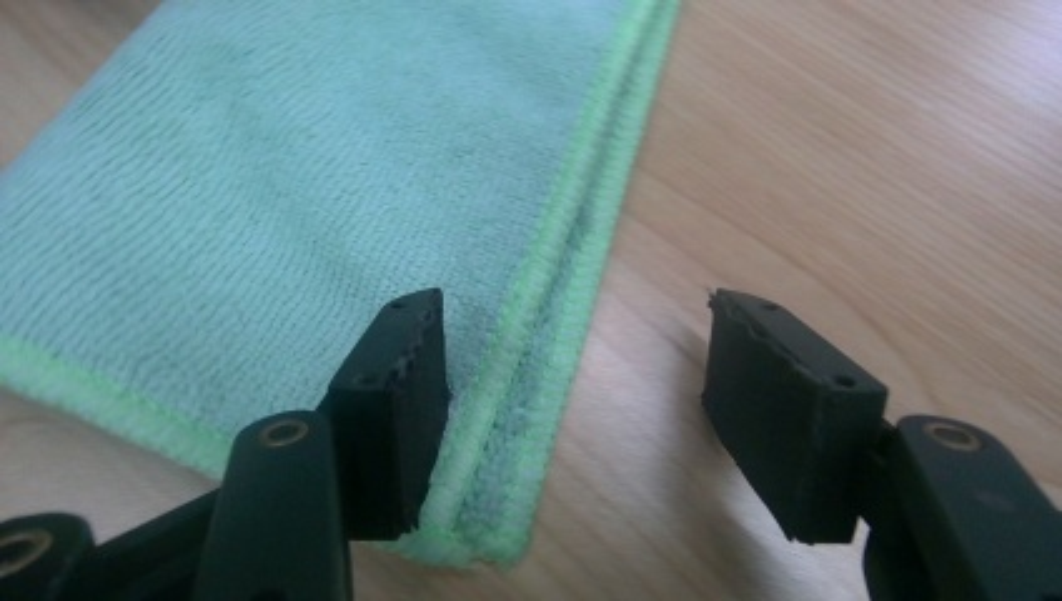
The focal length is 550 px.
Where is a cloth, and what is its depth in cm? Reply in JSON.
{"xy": [311, 189], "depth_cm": 11.3}
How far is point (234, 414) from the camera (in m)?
0.094
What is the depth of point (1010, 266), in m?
0.118
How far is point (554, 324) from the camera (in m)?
0.115
